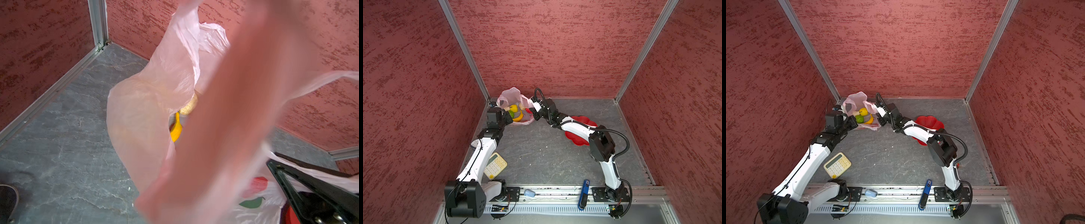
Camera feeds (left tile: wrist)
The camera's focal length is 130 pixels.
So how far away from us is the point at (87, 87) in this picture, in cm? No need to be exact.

It's about 34 cm away.

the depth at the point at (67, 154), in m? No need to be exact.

I'd say 0.26 m.

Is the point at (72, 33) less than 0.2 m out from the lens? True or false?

false

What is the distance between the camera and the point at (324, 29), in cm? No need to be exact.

Estimated at 30 cm.

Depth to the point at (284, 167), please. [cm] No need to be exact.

About 16 cm.

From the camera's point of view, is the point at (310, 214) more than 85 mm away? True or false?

true

